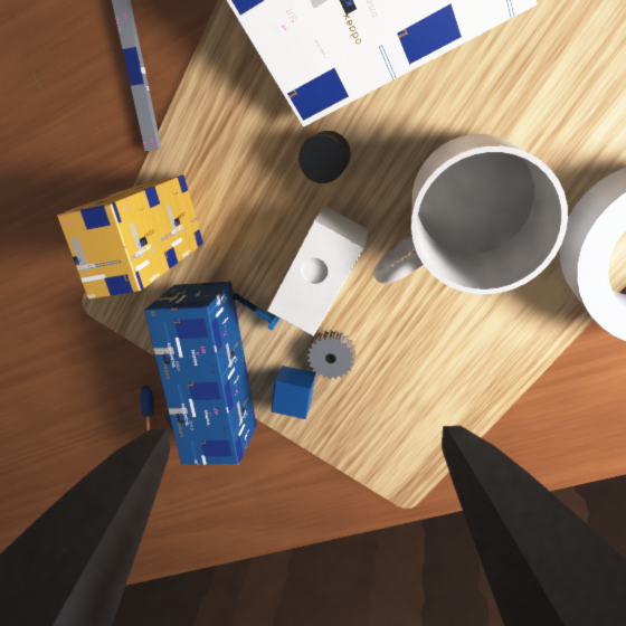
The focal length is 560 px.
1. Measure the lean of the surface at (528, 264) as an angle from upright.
0°.
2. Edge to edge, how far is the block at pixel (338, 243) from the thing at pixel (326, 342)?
0.017 metres.
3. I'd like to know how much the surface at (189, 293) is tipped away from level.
90°.
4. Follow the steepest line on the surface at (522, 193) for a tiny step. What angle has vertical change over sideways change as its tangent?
0°.
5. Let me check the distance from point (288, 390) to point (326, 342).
0.048 metres.
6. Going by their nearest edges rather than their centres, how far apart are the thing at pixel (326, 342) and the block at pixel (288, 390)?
0.006 metres.
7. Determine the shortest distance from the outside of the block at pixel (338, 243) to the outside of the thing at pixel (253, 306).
0.019 metres.
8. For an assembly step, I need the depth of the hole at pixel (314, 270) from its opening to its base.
0.005 metres.
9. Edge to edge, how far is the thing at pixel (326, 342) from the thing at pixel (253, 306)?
0.032 metres.
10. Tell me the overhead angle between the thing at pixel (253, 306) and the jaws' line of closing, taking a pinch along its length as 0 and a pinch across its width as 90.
33°.
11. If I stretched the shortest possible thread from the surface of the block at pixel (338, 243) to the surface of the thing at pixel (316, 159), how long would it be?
0.021 metres.
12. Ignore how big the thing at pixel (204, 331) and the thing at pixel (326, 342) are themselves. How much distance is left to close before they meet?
0.056 metres.
